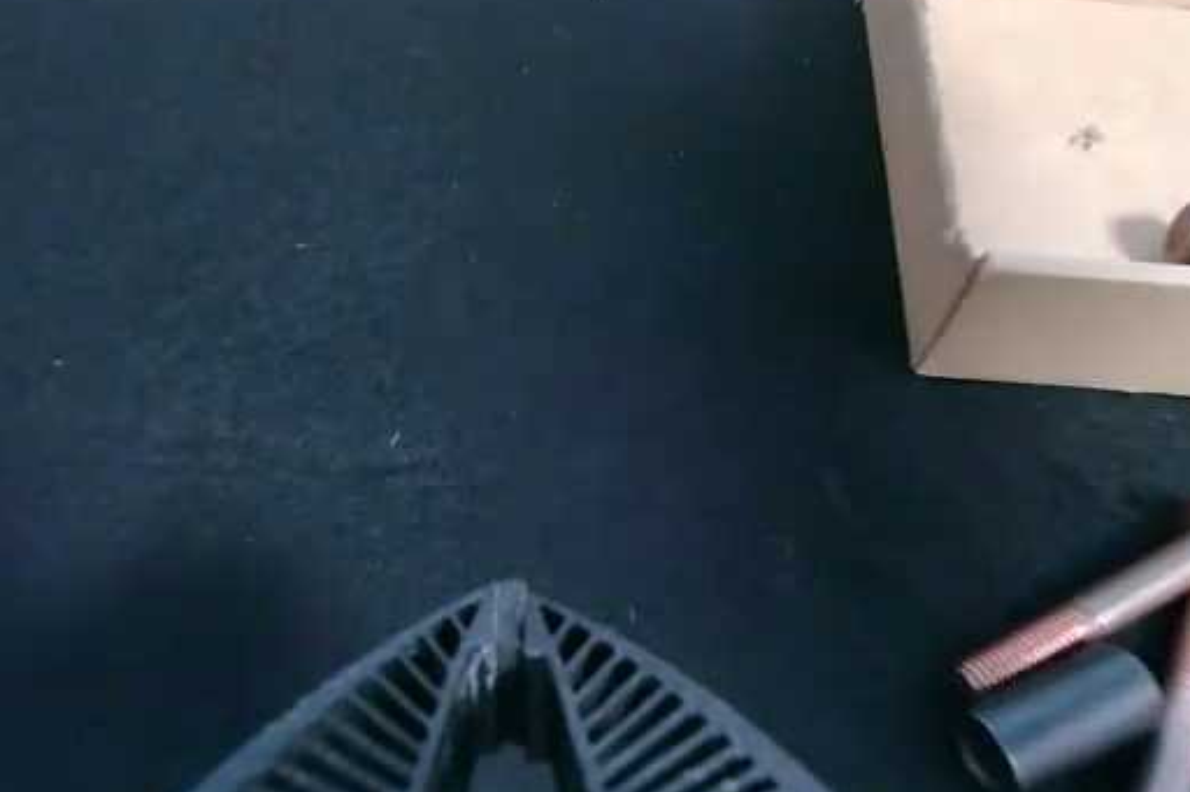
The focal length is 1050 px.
I need the image direction: is the bolts located at (x=1126, y=593) up or down from the sleeve located at (x=1061, y=718) in this shot?
Options: up | down
up

Right or left: which way would the sleeve located at (x=1061, y=718) need to move to be horizontally centred in the frame?
Options: left | right
left

